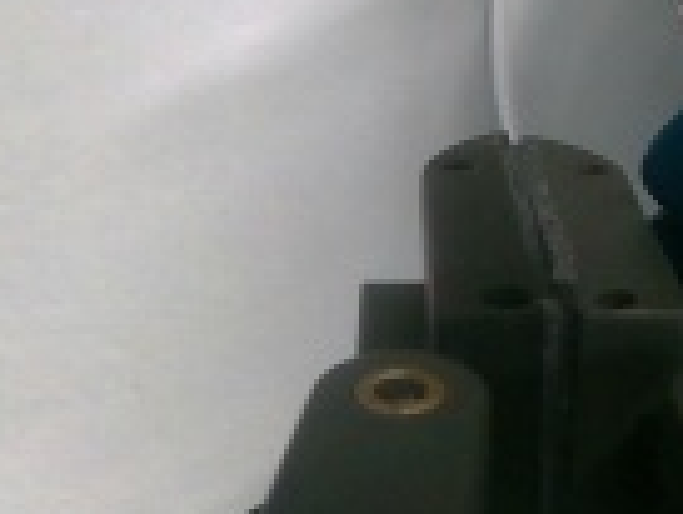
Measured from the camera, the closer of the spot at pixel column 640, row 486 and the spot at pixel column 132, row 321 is the spot at pixel column 640, row 486.
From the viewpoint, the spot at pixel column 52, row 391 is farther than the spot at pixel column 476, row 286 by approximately 0.054m.
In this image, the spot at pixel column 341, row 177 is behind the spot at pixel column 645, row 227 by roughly 0.067m.
